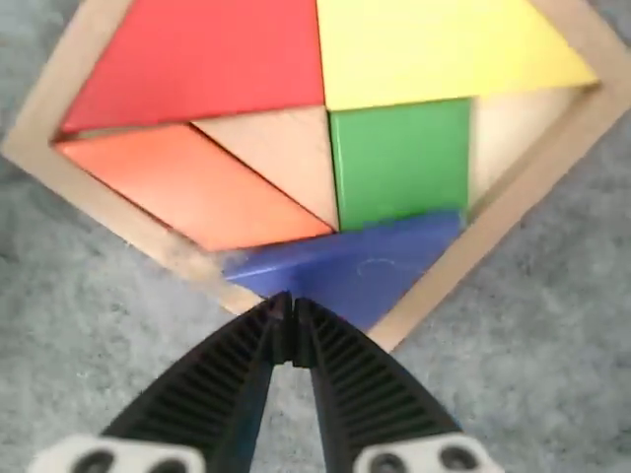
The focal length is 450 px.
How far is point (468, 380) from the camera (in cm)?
15.2
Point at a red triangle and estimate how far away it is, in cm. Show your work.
Position in the image: (206, 58)
Edge pixels: (95, 67), (318, 45)
Size in the image = sqrt((318 - 95)^2 + (67 - 45)^2) = 224 px
Actual size: about 5.6 cm
Depth = focal length * actual size / size in the image = 450 * 5.6 / 224 = 11.2 cm
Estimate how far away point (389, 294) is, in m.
0.129
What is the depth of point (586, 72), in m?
0.112
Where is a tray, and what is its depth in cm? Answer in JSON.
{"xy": [29, 145], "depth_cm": 11.8}
